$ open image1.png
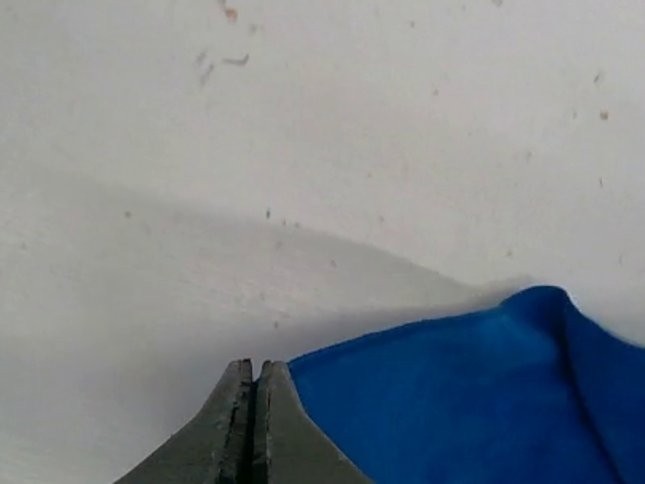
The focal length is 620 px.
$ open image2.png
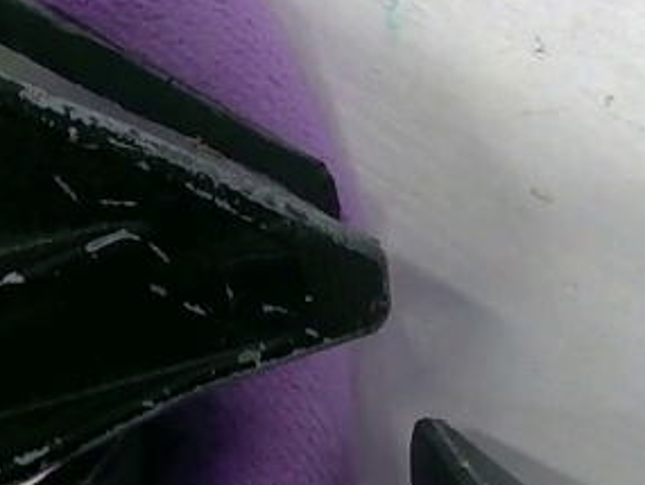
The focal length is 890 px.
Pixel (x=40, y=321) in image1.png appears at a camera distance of 312 mm.
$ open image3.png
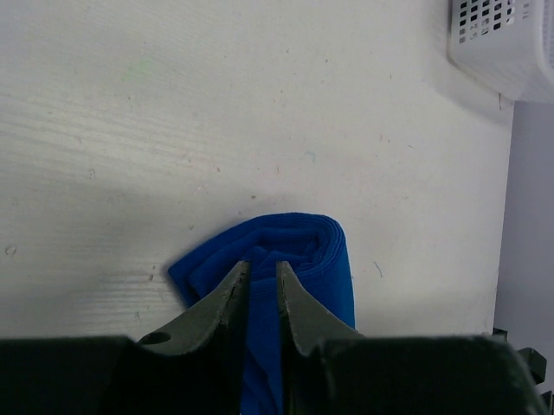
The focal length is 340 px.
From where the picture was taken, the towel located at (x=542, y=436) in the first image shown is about 379 mm away.
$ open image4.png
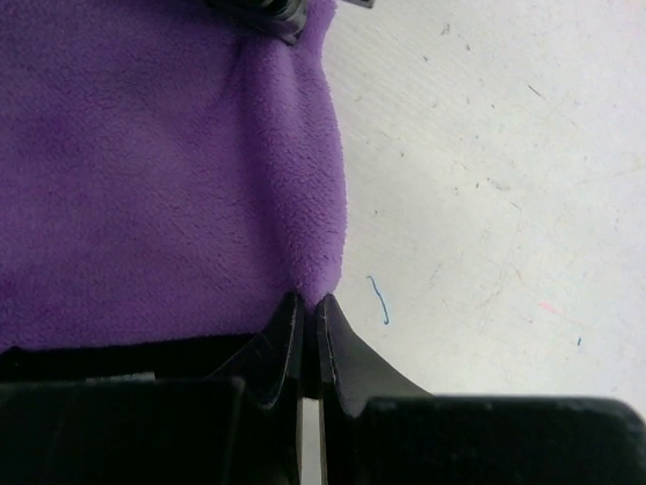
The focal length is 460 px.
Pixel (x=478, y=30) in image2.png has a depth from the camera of 151 mm.
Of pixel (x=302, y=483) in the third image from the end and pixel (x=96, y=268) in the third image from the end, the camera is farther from pixel (x=302, y=483) in the third image from the end.
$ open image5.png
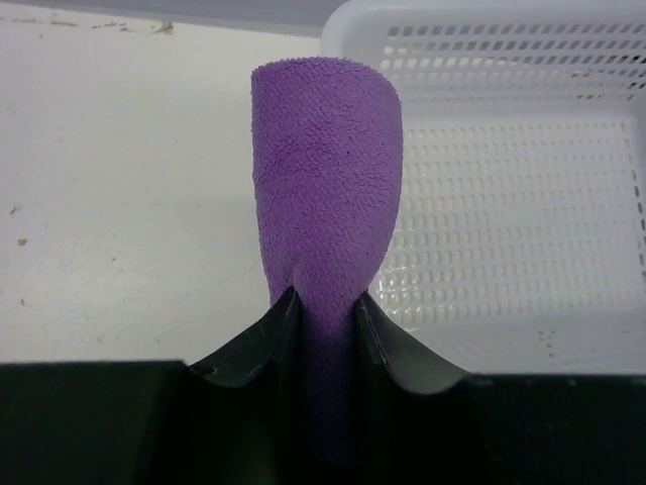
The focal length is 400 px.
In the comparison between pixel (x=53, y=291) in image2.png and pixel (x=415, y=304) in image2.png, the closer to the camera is pixel (x=53, y=291) in image2.png.
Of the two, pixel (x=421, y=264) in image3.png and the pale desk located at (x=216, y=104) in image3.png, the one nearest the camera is the pale desk located at (x=216, y=104) in image3.png.
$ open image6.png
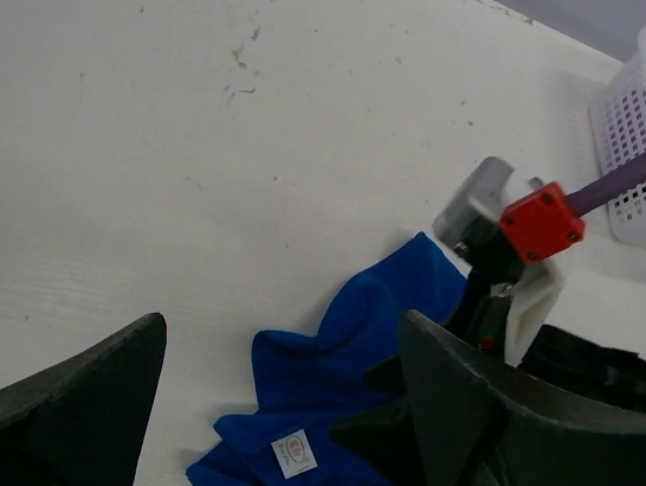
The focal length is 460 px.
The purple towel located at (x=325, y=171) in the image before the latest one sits 136 mm from the camera.
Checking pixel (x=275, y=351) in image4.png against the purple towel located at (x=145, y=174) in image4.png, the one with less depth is pixel (x=275, y=351) in image4.png.
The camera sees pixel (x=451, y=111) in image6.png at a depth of 519 mm.
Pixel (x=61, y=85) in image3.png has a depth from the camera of 154 mm.
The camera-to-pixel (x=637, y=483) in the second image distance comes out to 147 mm.
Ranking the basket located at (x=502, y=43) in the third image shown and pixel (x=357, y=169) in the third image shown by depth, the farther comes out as the basket located at (x=502, y=43) in the third image shown.
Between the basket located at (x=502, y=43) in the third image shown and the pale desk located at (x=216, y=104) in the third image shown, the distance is 346 mm.
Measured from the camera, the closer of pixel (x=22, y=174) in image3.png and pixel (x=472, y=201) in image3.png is pixel (x=22, y=174) in image3.png.
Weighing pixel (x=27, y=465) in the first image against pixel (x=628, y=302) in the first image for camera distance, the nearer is pixel (x=27, y=465) in the first image.
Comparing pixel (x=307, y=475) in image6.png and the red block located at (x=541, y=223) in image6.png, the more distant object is pixel (x=307, y=475) in image6.png.
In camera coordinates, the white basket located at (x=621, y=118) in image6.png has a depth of 546 mm.
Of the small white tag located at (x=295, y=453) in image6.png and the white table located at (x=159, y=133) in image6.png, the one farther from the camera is the white table.
